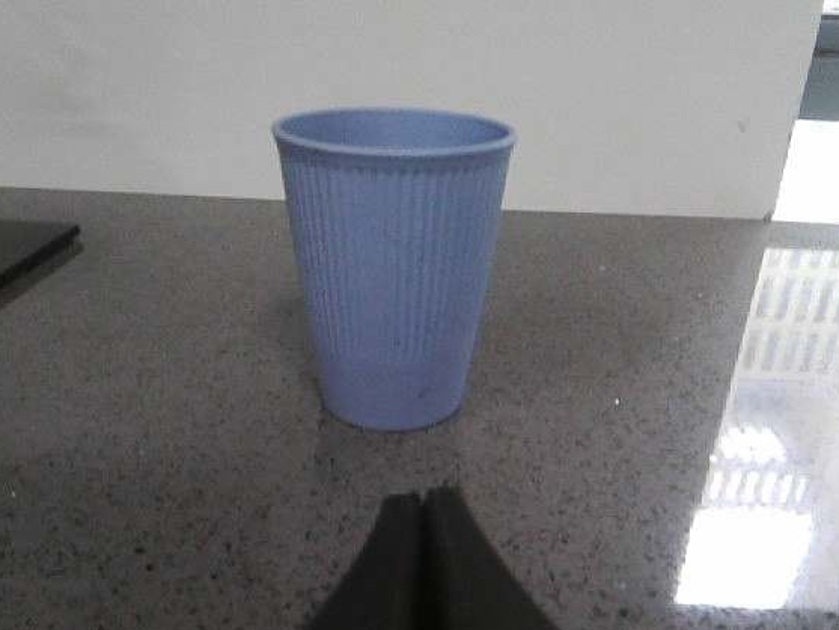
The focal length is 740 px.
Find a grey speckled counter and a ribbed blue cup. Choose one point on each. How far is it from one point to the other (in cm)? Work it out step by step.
Grey speckled counter: at (122, 421), depth ≈ 27.7 cm
Ribbed blue cup: at (393, 266), depth ≈ 23.6 cm
Offset across the image ≈ 11.6 cm
Depth offset = 27.7 - 23.6 = 4.1 cm
Distance = √(offset across the image² + depth offset²) = √(11.6² + 4.1²) = 12.3 cm
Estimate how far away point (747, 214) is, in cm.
53.8
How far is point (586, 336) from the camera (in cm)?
36.0
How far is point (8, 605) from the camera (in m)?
0.196
